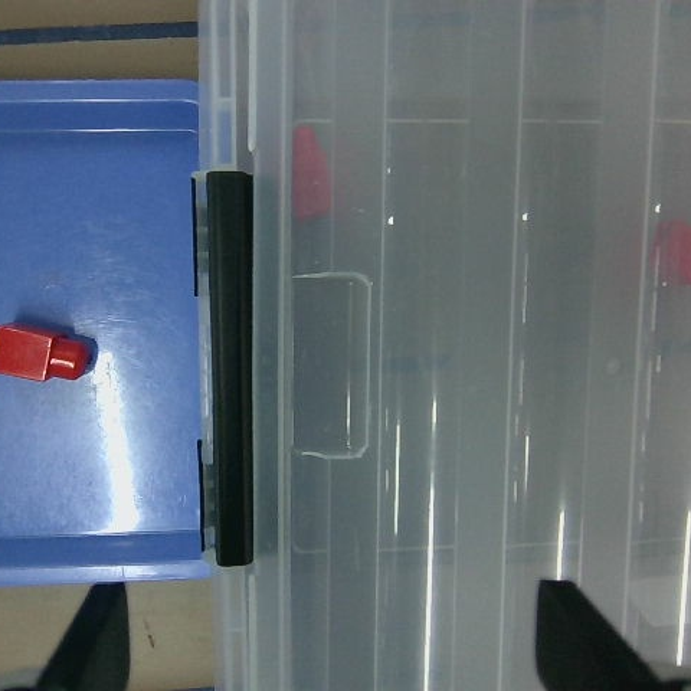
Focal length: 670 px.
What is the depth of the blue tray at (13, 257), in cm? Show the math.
True span: about 33.2 cm
Endpoints: (10, 82), (21, 583)
Span in the image = sqrt((21 - 10)^2 + (583 - 82)^2) = 501 px
Depth = focal length * true span / span in the image = 670 * 33.2 / 501 = 44.4 cm
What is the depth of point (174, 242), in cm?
46.1
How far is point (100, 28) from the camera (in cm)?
44.8
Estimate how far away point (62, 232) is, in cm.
45.7
